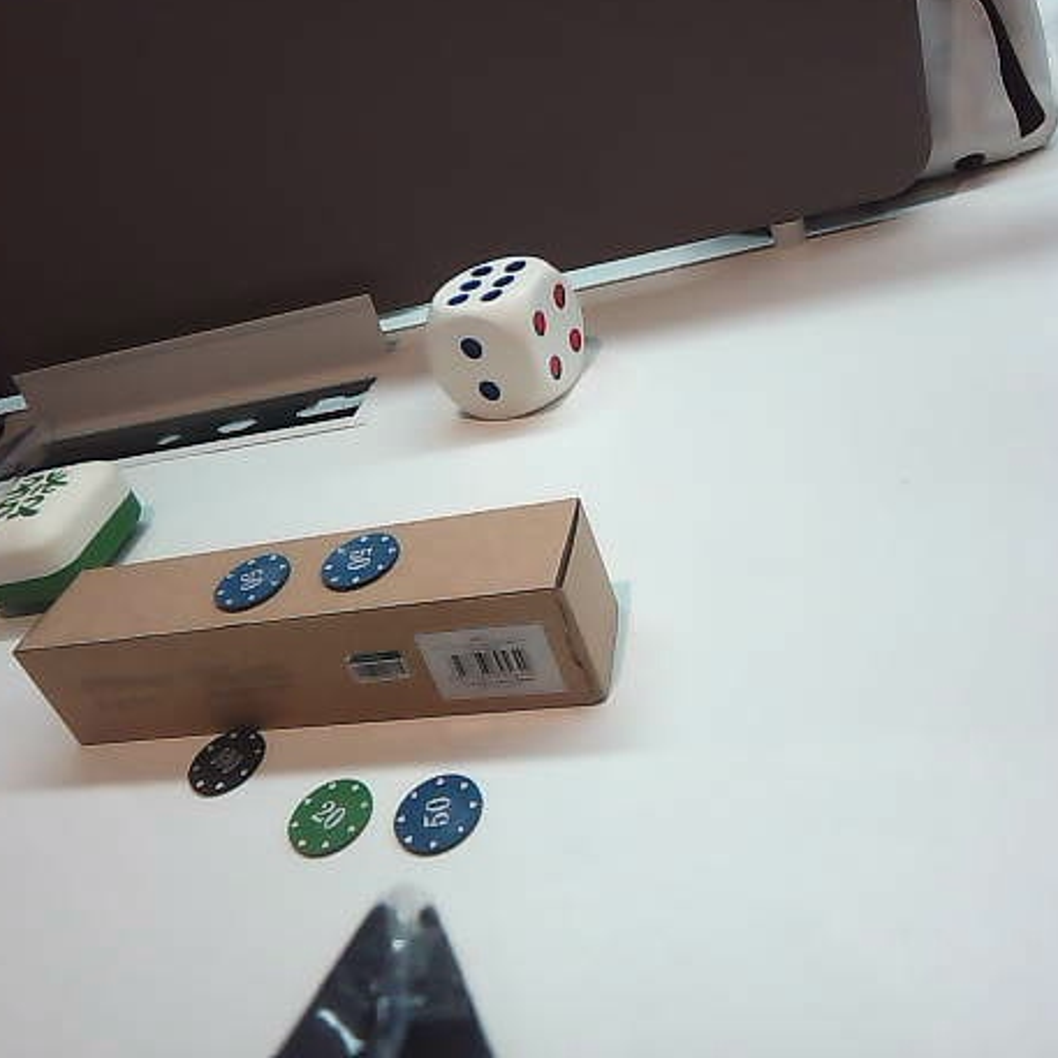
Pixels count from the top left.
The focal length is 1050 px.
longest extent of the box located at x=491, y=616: 0.300 m
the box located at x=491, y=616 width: 0.090 m
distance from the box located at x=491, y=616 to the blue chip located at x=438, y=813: 0.084 m
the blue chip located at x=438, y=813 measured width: 0.039 m
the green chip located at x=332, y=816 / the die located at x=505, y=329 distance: 0.326 m
